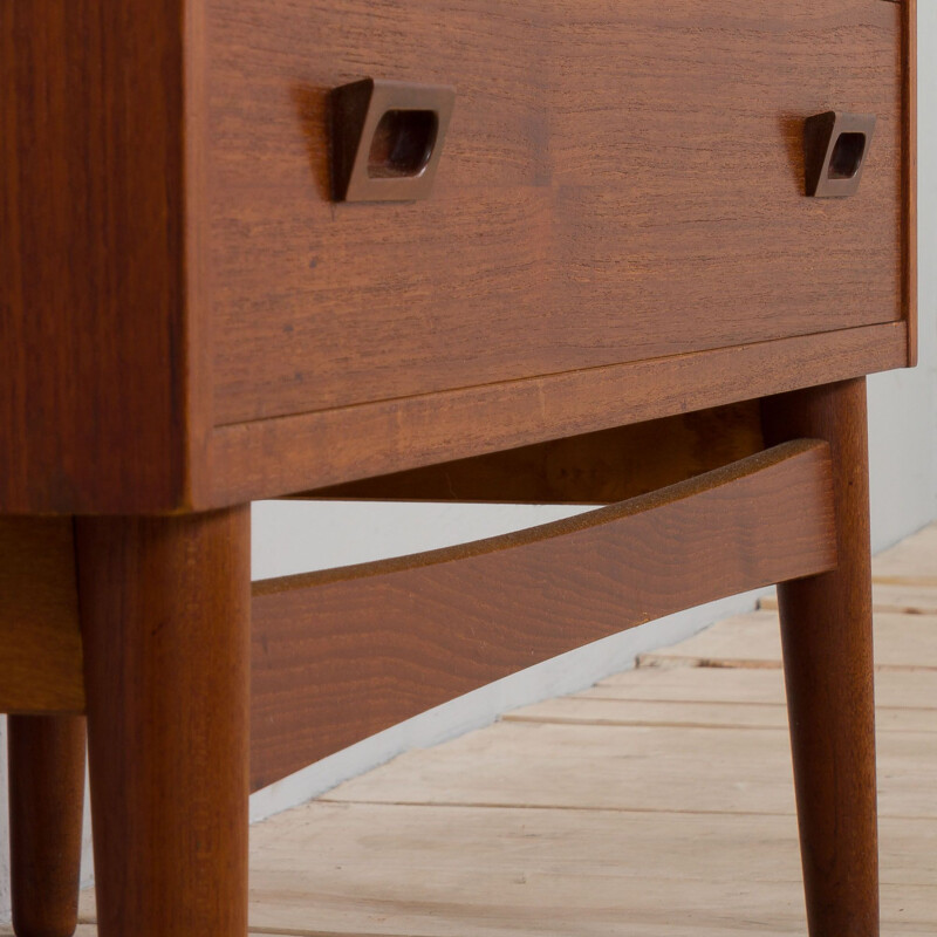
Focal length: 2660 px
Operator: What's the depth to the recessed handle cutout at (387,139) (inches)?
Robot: The depth is 40.7 inches.
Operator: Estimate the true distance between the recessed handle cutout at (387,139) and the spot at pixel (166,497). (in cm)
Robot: Approximately 20.1 centimetres.
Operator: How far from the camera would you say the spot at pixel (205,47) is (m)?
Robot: 0.910 metres from the camera.
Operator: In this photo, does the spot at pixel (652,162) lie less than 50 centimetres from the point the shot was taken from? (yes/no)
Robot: no
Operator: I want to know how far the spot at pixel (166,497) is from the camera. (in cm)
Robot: The spot at pixel (166,497) sits about 90.6 centimetres away.
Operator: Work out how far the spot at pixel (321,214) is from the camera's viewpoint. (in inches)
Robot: The spot at pixel (321,214) sits about 38.7 inches away.
